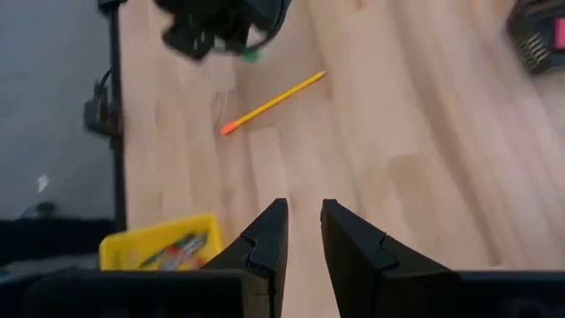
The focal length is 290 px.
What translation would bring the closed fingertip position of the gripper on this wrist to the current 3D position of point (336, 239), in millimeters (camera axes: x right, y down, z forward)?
(7, 6, -21)

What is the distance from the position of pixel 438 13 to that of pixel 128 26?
51.8 cm

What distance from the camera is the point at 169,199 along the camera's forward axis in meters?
0.416

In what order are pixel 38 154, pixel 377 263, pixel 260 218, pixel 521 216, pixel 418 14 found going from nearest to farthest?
pixel 377 263 < pixel 260 218 < pixel 521 216 < pixel 418 14 < pixel 38 154

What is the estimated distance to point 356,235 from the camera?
76 millimetres

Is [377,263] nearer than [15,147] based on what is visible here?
Yes

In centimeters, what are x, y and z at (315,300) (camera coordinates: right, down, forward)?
(4.4, 17.2, 35.2)

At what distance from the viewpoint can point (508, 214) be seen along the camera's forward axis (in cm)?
34.3

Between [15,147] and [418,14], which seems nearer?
[418,14]

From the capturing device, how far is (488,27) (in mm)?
406

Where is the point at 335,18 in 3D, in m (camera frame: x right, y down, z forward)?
(0.089, -0.226, 0.449)

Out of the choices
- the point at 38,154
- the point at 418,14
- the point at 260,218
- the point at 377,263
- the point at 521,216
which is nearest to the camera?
the point at 377,263

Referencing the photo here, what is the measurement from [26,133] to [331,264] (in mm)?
2002

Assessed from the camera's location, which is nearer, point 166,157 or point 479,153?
point 479,153

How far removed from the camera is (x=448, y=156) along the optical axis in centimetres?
37.1

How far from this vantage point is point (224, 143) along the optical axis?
16.72 inches

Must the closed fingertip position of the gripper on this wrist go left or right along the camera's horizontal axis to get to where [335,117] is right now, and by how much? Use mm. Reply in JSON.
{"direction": "right", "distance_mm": 68}

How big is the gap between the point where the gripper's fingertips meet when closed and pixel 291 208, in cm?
28.0

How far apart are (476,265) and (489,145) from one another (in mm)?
152

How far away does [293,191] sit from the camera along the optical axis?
1.283ft

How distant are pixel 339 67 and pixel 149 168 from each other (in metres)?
0.324

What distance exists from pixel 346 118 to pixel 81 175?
147.3cm

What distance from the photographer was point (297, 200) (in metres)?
0.387

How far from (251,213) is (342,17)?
0.333 metres

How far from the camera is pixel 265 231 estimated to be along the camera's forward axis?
0.250 feet

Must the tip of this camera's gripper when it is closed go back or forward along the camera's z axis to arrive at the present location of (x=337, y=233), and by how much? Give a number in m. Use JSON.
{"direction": "back", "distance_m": 0.021}

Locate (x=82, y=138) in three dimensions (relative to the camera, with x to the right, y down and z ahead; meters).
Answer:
(-1.013, -0.119, 1.459)
